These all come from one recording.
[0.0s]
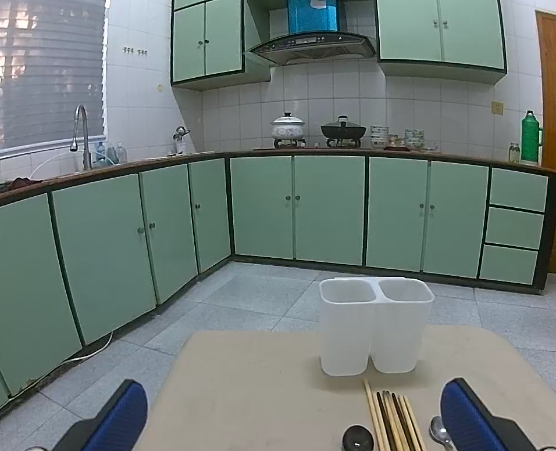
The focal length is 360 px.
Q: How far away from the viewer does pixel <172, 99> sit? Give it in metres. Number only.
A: 2.64
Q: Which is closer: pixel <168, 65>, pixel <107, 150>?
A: pixel <107, 150>
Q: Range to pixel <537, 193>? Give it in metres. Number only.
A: 1.68
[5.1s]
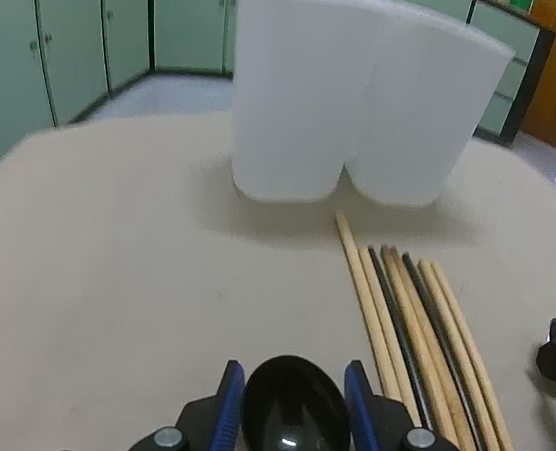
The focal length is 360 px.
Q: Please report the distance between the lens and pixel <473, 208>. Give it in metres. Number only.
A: 0.23
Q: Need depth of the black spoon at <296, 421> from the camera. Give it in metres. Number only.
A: 0.10
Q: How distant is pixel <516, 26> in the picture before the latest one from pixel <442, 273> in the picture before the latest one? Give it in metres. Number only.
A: 1.97
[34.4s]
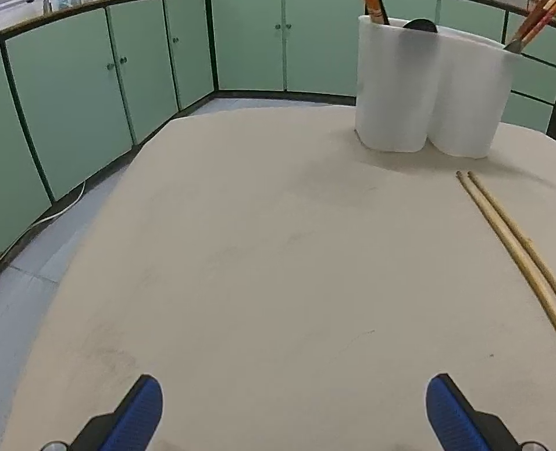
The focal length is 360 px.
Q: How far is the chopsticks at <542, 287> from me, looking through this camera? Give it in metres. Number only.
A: 0.18
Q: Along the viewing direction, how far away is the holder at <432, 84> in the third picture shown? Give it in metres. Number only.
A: 0.28
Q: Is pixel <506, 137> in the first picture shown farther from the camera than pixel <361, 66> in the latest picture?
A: Yes
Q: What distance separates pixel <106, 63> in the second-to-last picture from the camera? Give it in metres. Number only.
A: 1.52
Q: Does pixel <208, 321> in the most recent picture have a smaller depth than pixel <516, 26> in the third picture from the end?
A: Yes
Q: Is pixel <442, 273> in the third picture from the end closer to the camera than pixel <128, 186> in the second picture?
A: No
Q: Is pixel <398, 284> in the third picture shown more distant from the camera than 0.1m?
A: Yes
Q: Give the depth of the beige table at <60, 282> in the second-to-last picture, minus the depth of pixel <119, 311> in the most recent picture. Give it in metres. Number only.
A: -0.03
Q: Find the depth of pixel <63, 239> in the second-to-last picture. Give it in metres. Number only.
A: 0.18
